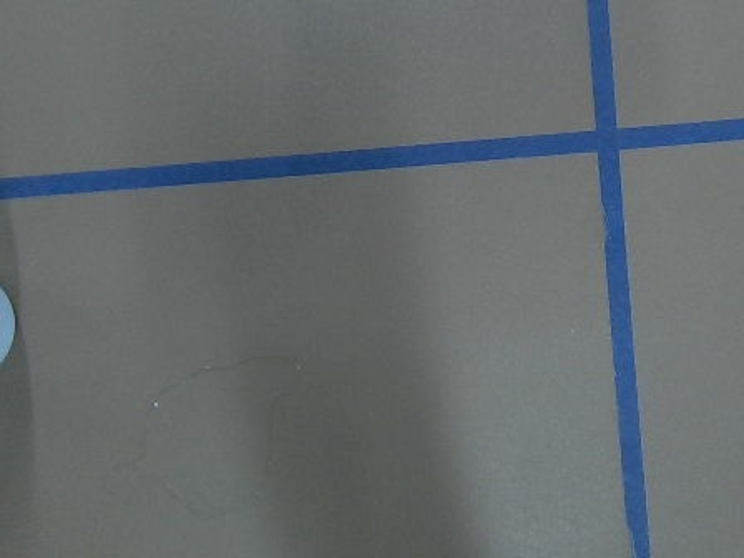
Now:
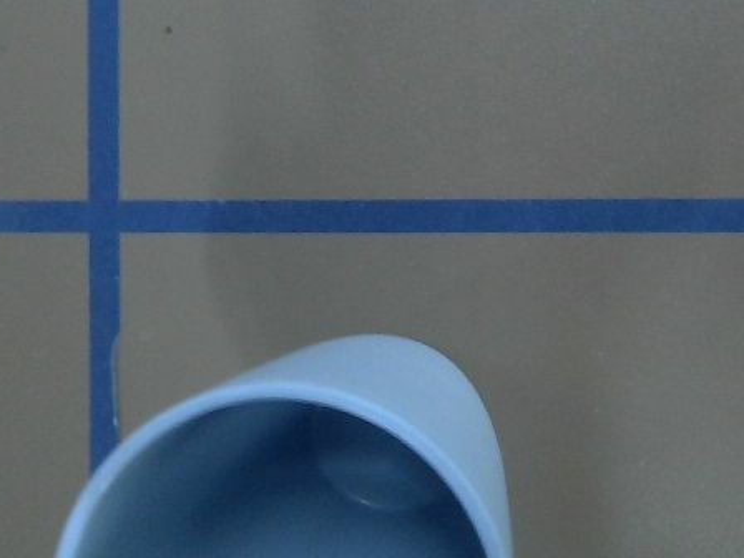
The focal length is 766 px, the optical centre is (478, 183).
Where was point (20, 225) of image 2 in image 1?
out of view
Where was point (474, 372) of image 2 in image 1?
[15, 287]
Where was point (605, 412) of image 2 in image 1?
[97, 304]
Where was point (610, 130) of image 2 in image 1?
[86, 129]
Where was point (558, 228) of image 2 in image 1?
[60, 192]
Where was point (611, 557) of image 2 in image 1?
[109, 395]
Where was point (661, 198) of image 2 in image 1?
[121, 169]
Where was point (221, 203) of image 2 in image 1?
out of view
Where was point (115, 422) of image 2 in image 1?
out of view
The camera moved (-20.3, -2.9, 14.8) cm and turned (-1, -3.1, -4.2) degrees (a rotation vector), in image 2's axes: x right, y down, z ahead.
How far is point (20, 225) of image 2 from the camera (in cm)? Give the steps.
Same point in image 1: out of view, so can't triangulate
Depth ≈ 24.0 cm
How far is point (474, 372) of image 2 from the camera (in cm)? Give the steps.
Same point in image 1: (15, 287)
Lens distortion: small
Without the rotation = (15, 287) rotated by (1, 3.1, 4.2) degrees = (65, 239)
Shift in x = 65 − 474 = -409 px
Pixels from centre = 65 − 478 = -413 px
Depth = (focal length × move right − pixels from centre × move ahead) ÷ shift = (766 × (-20.3) − (-413) × 14.8) ÷ (-409) = (-15549.8 − (-6112.4)) ÷ (-409) = -9437.4 ÷ (-409) = 23.1 cm
